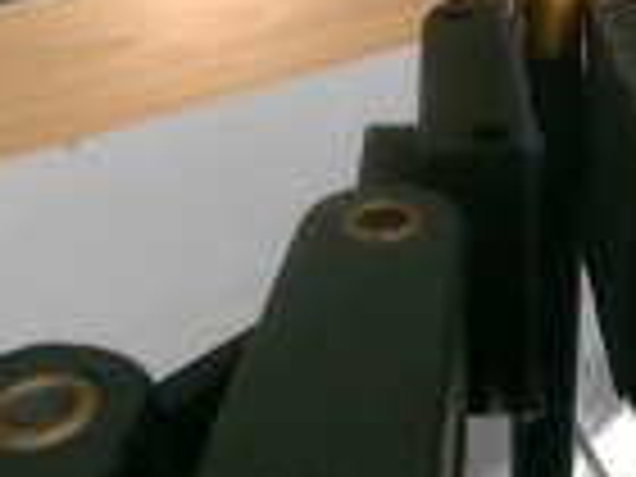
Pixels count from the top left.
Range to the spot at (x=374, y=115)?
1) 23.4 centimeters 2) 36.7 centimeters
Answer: 2
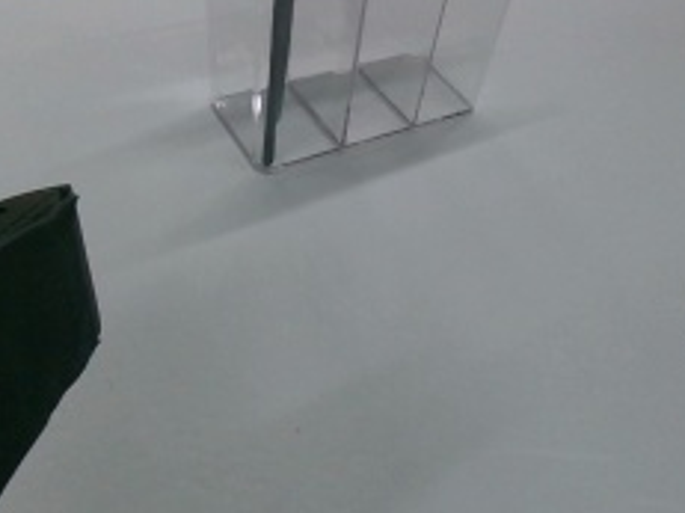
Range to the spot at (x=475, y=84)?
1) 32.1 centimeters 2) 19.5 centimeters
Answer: 1
